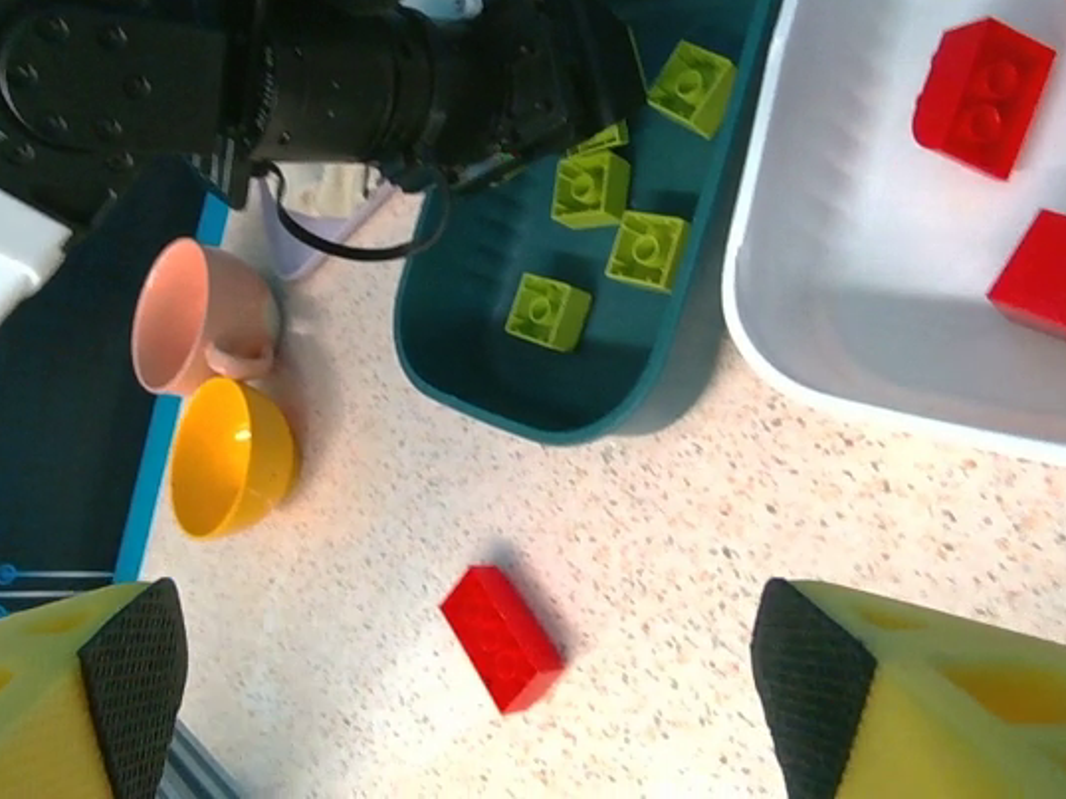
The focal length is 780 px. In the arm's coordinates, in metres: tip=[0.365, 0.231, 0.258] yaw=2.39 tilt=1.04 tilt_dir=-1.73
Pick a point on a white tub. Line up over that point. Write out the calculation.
White tub: pixel (851, 284)
Going straight down, the gripper lands at: (970, 606)
Offset right in the picture ~ -0.017 m
Offset up in the picture ~ 0.121 m
Picture right, in the arm's axes = (cos(yaw), sin(yaw)) = (cos(2.39), sin(2.39)) = (-0.731, 0.683)
Picture up, in the arm's axes = (-sin(yaw), cos(yaw)) = (-0.683, -0.731)
Move = offset right * picture right + offset up * picture up = -0.017 * (-0.731, 0.683) + 0.121 * (-0.683, -0.731) = (-0.070, -0.100) m
New position = tip + move = (0.365, 0.231) + (-0.070, -0.100) = (0.295, 0.131) m
Length of the move = sqrt((-0.070)**2 + (-0.100)**2) = 0.122 m
Lined up before moving (within 0.02 m)? 0.122 >= 0.02, so no
